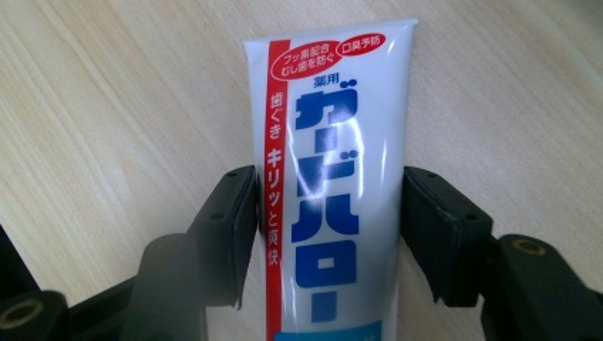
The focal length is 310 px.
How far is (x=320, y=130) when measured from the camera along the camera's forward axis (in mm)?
98

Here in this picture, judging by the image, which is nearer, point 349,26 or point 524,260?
point 524,260

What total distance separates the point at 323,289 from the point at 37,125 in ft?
0.488

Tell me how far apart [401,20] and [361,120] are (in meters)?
0.039

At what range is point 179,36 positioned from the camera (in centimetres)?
12.8

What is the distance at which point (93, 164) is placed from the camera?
13.6cm

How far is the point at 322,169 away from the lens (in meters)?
0.095

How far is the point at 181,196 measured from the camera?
12.9 centimetres

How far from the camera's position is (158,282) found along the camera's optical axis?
0.055 metres

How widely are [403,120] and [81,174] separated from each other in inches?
5.43

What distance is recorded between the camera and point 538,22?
10.4cm

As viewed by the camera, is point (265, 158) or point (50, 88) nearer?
point (265, 158)

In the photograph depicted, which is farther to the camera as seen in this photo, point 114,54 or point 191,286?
point 114,54

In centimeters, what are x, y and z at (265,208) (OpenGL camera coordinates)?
(-1.0, -1.0, -8.5)

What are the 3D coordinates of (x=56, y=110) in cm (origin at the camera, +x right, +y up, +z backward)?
(-11.1, 2.7, -13.9)

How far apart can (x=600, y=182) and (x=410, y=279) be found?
0.070m

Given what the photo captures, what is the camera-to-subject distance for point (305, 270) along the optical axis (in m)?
0.090

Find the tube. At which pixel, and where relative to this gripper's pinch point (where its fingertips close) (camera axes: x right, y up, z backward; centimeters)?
(334, 198), offset (0.1, -0.2, 1.9)
